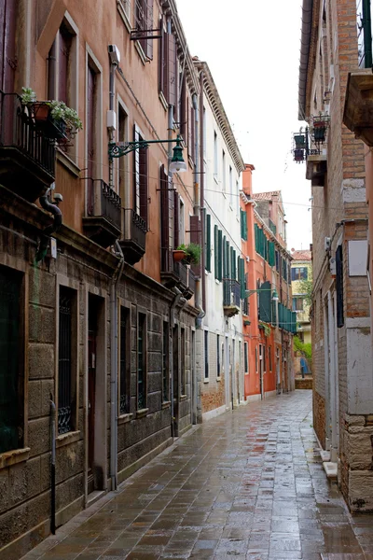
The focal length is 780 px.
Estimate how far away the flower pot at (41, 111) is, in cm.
713.3
